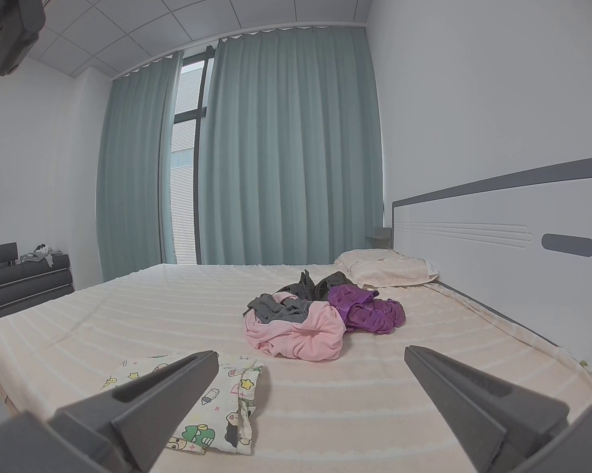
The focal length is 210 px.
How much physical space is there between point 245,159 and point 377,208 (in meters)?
1.301

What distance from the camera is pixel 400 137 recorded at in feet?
4.195

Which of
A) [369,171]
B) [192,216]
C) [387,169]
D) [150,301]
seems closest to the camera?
[150,301]

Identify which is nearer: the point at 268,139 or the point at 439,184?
the point at 439,184

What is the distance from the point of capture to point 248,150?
1.820m

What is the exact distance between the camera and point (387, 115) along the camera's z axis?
4.857 ft

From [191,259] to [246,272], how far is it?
1052 mm

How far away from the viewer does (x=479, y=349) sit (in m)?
0.346

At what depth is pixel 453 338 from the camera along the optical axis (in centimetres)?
42.3

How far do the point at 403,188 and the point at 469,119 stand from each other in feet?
2.447

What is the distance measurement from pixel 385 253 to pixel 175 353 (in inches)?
49.83

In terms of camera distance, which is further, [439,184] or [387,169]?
[387,169]

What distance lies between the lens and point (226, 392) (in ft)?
0.887

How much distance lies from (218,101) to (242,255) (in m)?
1.563

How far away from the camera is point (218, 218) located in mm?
1888

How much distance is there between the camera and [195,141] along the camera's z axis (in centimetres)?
194.9

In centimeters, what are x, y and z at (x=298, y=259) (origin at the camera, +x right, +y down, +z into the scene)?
(1.9, 20.2, 183.4)

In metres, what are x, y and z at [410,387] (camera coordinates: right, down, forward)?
(0.215, 0.284, 0.294)

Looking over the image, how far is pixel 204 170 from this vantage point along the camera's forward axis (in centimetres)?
189.7

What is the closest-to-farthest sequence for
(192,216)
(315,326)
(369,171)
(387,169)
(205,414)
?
(205,414) → (315,326) → (387,169) → (369,171) → (192,216)

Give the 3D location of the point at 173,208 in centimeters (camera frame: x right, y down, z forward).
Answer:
(-130.7, -31.2, 201.6)

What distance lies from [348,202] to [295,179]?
20.37 inches

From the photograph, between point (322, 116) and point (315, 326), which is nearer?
point (315, 326)
